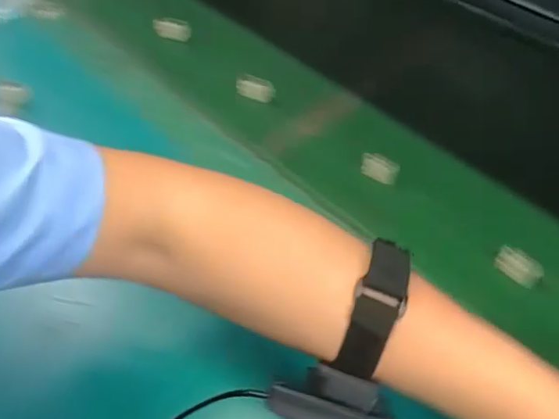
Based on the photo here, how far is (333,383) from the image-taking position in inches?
10.52

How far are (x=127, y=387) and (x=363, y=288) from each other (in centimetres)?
25.5

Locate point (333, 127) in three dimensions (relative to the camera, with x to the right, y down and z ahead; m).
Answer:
(0.057, -0.087, 0.550)

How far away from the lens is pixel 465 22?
0.70m

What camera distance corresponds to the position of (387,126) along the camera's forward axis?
53.6cm

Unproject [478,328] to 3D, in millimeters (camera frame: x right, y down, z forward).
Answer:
(102, 61, 264)

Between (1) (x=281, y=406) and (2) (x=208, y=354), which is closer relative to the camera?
(1) (x=281, y=406)

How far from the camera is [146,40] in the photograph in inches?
26.27

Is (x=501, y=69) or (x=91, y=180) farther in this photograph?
(x=501, y=69)

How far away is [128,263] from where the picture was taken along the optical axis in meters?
0.28

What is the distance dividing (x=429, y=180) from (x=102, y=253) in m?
0.33

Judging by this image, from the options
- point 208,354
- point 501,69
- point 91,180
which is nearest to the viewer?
point 91,180

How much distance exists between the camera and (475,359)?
258 mm

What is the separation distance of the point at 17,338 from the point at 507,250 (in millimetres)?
404

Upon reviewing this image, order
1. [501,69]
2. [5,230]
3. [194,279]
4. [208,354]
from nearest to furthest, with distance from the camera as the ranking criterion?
[5,230]
[194,279]
[208,354]
[501,69]

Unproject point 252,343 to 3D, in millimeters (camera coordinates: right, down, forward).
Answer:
(-21, 106, 410)

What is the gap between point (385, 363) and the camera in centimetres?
26.9

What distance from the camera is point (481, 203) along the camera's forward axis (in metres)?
0.47

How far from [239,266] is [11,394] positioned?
0.27m

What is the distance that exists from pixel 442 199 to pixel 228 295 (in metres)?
0.28

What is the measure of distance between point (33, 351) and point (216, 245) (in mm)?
245

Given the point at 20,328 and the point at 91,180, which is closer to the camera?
the point at 91,180

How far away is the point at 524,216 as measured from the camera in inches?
18.06
